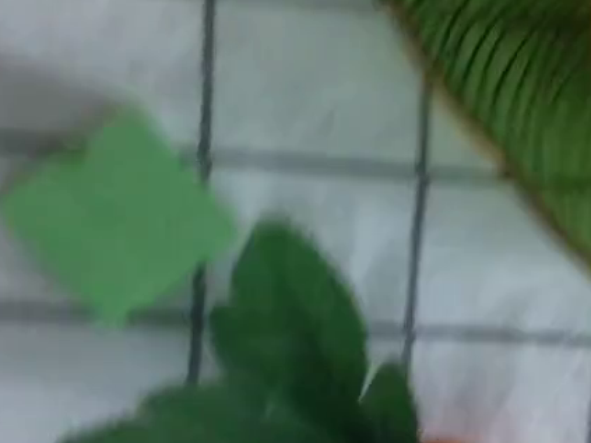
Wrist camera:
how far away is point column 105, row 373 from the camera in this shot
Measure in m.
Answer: 0.265 meters.
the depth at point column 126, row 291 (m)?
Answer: 0.231 meters.
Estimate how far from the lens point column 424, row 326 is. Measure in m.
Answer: 0.276 meters.
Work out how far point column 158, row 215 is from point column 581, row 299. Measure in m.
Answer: 0.105 meters.
